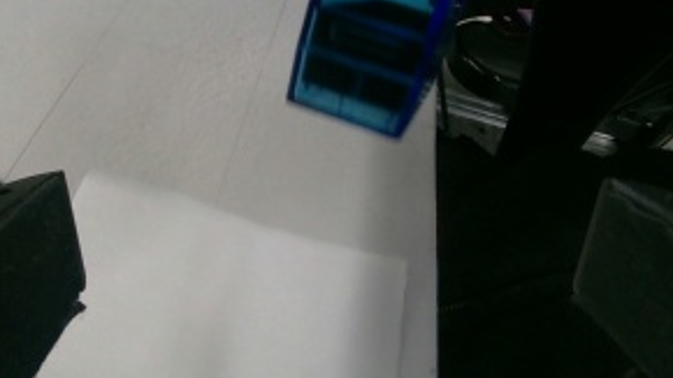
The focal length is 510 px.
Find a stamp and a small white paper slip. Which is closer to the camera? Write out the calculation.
Stamp: pixel (372, 40), depth ≈ 11.9 cm
Small white paper slip: pixel (233, 344), depth ≈ 19.8 cm
Compare the depths: 11.9 < 19.8
Answer: stamp
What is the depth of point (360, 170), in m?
0.265
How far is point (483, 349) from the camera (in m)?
0.242
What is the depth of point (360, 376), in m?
0.201
